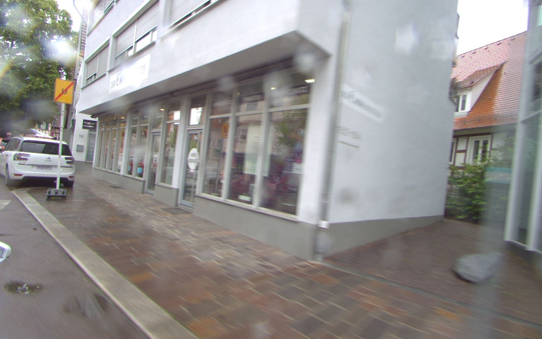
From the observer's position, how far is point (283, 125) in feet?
33.8

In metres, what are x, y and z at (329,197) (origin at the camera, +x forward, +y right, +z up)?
(4.77, 0.98, -0.34)

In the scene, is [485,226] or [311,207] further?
[485,226]

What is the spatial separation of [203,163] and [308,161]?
11.8 ft

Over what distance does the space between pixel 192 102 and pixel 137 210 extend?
3344mm

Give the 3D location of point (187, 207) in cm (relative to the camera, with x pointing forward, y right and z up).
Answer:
(794, -242, -84)

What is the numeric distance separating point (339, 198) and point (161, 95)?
265 inches

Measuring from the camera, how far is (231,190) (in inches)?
265

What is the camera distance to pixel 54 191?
30.6ft

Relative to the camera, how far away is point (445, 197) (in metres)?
10.8

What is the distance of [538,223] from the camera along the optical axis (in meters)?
5.92

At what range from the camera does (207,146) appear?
24.5 feet

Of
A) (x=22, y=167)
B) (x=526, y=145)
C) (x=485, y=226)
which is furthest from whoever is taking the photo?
(x=485, y=226)

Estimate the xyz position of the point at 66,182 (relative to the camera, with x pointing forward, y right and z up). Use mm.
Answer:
(9950, -7339, -172)

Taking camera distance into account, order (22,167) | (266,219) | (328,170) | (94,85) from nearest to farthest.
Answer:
(328,170), (266,219), (22,167), (94,85)

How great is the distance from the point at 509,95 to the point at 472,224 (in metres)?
11.8

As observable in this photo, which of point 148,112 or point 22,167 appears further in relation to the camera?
point 148,112

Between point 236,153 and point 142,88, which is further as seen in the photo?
point 142,88

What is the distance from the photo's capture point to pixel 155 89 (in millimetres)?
8339

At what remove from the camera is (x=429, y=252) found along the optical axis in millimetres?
6076

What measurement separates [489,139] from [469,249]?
362 inches

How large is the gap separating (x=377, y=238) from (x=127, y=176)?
9.83 m

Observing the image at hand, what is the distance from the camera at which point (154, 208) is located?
26.0ft
